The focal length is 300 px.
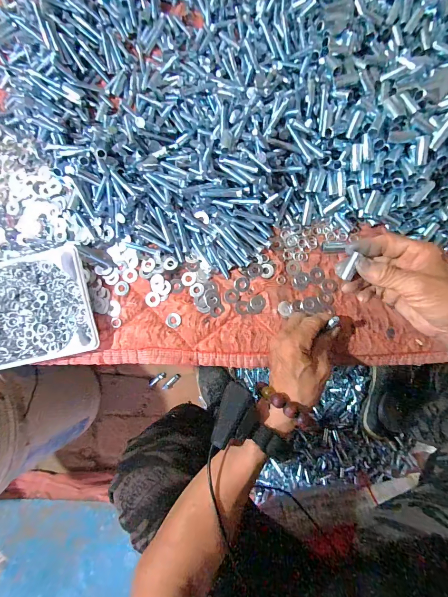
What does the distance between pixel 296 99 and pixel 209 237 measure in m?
0.215

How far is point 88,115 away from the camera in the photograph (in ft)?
1.496

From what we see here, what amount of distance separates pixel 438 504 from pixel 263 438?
284 millimetres

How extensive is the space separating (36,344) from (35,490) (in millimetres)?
696

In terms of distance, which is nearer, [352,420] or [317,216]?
[317,216]

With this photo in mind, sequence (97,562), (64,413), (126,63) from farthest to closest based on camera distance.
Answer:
(97,562)
(64,413)
(126,63)

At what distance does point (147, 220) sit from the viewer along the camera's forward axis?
424mm

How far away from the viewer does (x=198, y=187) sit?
41.2 centimetres

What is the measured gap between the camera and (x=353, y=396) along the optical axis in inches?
30.07

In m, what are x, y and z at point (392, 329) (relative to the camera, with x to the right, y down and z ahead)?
(0.234, 0.043, 0.410)

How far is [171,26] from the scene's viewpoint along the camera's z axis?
0.463 metres

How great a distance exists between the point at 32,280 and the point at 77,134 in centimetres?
22.9

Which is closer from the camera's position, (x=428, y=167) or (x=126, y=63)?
(x=428, y=167)

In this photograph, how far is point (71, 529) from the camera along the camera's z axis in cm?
85.6

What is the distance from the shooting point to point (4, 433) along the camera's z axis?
1.772ft

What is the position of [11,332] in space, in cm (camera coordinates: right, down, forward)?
(-29.8, 4.8, 41.5)

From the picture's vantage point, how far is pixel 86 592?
0.831m

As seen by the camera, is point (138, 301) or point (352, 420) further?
point (352, 420)

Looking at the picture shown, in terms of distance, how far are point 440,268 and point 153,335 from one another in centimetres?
35.5

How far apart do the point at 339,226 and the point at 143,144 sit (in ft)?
1.007

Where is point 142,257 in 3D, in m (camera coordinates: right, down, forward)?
(-0.122, -0.061, 0.442)

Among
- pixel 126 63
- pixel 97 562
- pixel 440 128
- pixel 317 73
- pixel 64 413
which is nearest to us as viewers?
pixel 440 128

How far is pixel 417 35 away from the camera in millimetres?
425
